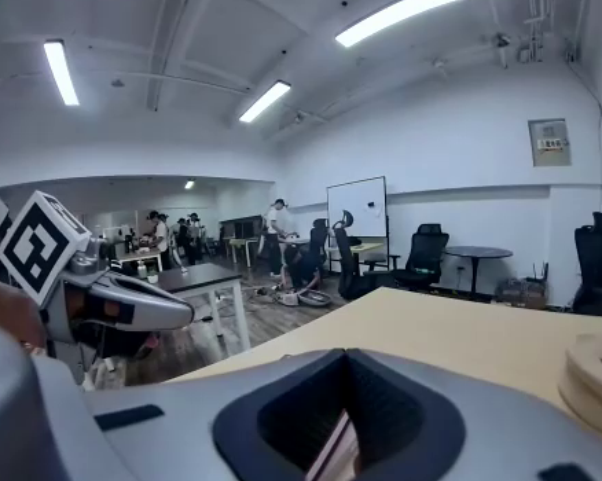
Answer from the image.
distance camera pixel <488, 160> 1.68 m
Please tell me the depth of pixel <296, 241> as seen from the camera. 4.41 m
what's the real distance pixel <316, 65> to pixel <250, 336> 3.43 m
